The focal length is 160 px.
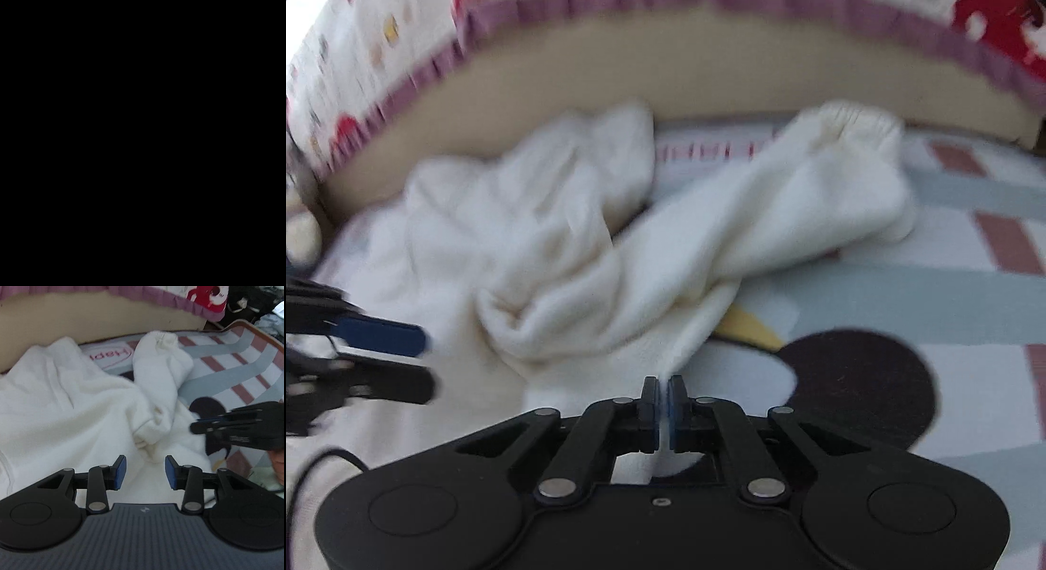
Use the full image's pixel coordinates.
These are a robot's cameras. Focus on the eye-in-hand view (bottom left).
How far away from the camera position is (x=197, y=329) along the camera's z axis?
0.562 meters

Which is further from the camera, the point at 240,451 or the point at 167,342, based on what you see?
the point at 167,342

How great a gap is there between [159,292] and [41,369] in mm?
363

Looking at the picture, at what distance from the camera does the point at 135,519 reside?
56 millimetres

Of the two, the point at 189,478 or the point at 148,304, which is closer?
the point at 189,478

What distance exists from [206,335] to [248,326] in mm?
195

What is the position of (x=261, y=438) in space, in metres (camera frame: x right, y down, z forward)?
(0.120, 0.011, 0.133)

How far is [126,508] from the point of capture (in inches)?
2.44

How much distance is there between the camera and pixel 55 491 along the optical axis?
0.067 meters

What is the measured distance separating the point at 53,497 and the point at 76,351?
0.356 meters

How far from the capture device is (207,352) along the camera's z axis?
18.38 inches

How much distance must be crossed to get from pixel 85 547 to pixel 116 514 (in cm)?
2.1

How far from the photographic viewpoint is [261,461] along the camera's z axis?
0.893 feet

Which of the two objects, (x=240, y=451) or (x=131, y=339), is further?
(x=131, y=339)

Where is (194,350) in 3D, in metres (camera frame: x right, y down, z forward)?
(0.168, -0.246, 0.461)

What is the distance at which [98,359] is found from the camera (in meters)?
0.360

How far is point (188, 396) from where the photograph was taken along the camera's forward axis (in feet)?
1.112
